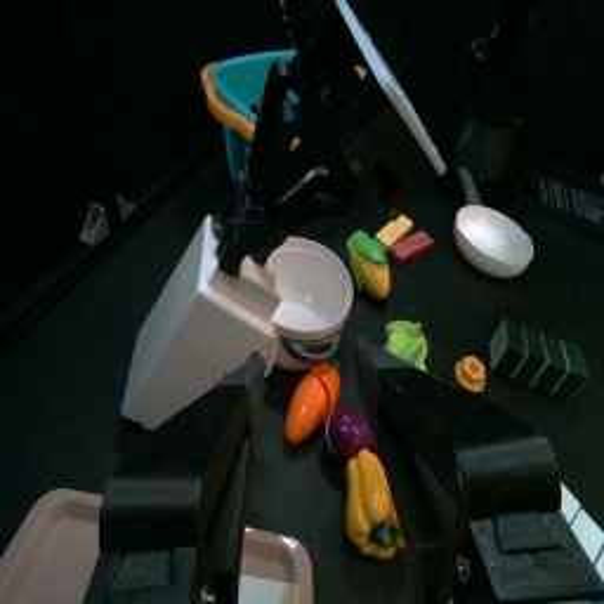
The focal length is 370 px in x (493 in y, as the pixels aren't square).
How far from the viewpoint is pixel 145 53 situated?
1.456ft

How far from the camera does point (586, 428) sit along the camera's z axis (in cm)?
37.7

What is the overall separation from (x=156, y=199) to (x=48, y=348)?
0.667 ft

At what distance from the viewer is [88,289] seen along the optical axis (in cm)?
39.3

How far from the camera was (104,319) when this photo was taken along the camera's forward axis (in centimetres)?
37.4

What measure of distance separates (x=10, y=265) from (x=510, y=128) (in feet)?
2.30

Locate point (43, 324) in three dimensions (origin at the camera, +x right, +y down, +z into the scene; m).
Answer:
(-0.256, 0.014, 0.361)

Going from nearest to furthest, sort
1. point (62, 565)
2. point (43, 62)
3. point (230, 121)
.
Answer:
point (62, 565)
point (43, 62)
point (230, 121)

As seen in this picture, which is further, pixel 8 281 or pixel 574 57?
pixel 574 57

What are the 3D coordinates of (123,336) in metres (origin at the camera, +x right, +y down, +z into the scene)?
(-0.178, 0.023, 0.366)

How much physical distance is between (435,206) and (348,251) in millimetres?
203

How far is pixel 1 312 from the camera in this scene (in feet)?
1.13

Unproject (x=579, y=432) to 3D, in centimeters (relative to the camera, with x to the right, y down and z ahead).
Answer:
(28.1, 9.8, 37.2)

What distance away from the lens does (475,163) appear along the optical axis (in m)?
0.62

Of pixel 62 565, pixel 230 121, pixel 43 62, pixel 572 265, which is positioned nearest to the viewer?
pixel 62 565

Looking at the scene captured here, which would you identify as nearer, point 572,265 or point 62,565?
point 62,565

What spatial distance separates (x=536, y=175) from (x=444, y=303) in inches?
15.05

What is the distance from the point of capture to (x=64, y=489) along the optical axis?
0.866 feet

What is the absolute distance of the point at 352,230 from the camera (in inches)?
20.41

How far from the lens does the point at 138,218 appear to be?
18.24 inches

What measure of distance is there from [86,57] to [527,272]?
57.3 cm

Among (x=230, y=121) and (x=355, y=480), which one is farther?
(x=230, y=121)

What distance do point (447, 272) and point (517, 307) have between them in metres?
0.09
